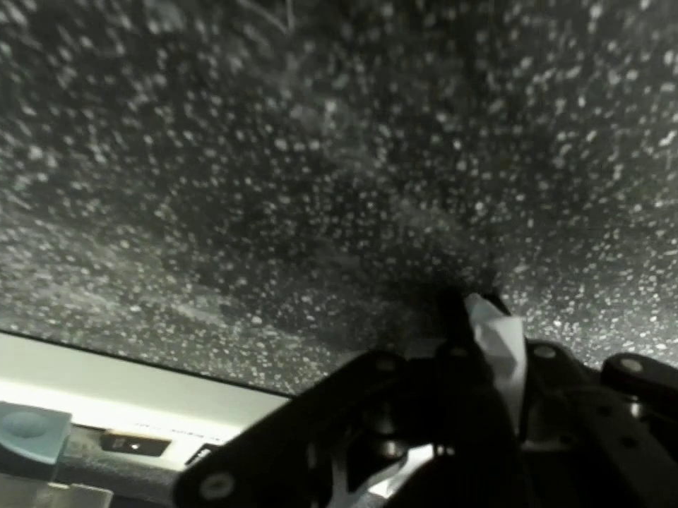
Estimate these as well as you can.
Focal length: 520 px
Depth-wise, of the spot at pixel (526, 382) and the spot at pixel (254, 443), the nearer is the spot at pixel (254, 443).
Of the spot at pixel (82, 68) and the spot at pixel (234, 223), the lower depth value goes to the spot at pixel (82, 68).
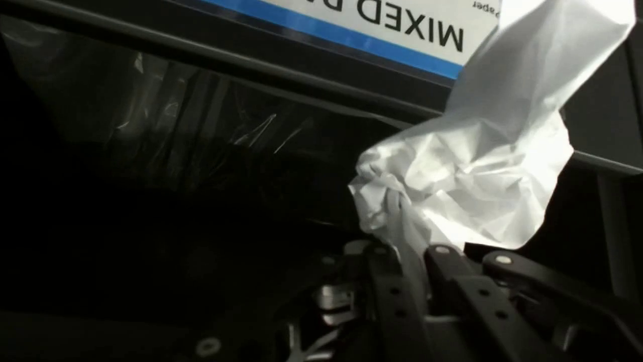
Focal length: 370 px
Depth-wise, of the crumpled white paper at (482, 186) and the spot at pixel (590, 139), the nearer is the crumpled white paper at (482, 186).
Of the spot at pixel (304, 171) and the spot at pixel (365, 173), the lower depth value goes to the spot at pixel (365, 173).
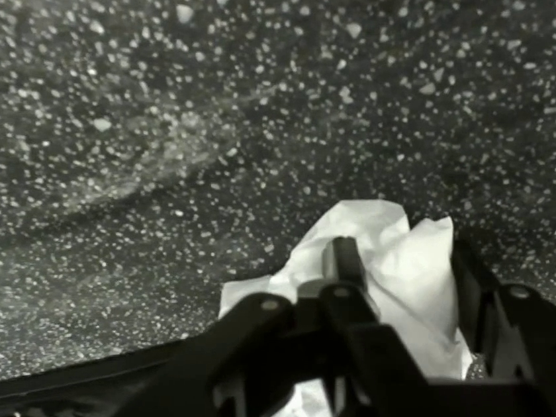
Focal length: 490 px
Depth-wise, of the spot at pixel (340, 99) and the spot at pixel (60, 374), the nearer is the spot at pixel (340, 99).
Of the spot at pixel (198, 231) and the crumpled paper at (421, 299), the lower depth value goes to the crumpled paper at (421, 299).
